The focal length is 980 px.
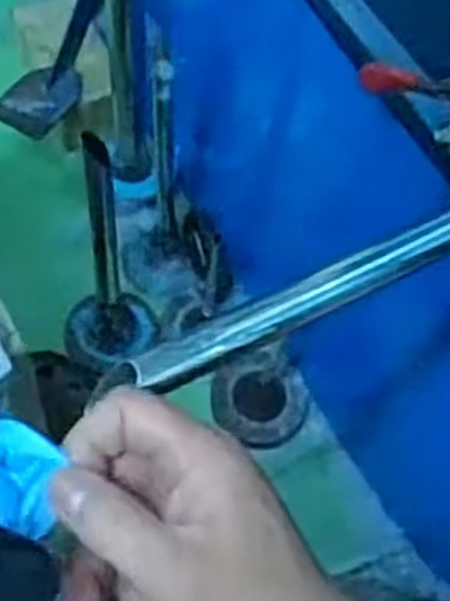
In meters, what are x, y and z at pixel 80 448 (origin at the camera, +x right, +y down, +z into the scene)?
(-0.054, 0.055, 0.360)

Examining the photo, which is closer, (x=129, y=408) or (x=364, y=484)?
(x=129, y=408)

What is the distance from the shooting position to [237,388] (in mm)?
1062

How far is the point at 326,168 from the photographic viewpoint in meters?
1.060

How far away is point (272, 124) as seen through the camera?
1.082 meters

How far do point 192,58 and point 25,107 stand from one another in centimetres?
20.5

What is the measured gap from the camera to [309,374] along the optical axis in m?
1.058

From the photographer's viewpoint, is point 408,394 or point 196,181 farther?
point 196,181

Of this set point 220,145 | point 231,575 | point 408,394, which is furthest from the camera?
point 220,145

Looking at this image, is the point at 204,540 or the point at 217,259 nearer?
the point at 204,540

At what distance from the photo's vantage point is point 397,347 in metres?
0.994

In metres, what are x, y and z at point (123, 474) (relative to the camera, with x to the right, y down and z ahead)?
(-0.039, 0.067, 0.374)

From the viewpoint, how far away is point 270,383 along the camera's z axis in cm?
106.2

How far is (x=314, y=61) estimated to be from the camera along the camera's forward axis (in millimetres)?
1026

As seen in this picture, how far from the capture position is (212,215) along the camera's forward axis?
1156 millimetres

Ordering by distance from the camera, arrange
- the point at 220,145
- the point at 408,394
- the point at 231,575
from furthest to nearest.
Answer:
1. the point at 220,145
2. the point at 408,394
3. the point at 231,575

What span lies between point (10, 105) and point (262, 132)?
30.0 cm

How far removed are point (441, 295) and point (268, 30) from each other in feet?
1.093

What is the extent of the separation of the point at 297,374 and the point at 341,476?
0.381 feet

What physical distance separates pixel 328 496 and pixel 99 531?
29.13 inches

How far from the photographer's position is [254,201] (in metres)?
1.125

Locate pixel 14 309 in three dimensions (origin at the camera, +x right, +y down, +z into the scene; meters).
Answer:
(-0.277, 0.013, 1.265)

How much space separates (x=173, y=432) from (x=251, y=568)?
0.179 feet
